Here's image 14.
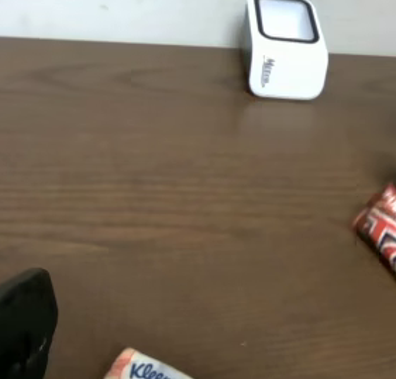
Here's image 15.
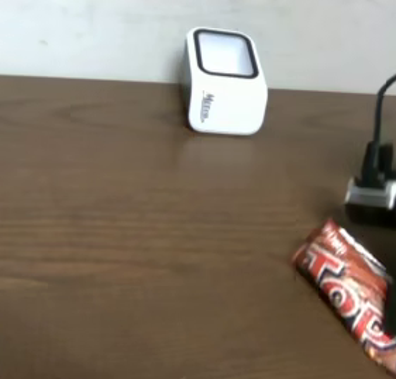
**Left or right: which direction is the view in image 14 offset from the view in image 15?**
left

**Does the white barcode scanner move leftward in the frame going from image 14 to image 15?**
yes

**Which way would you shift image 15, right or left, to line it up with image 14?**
right

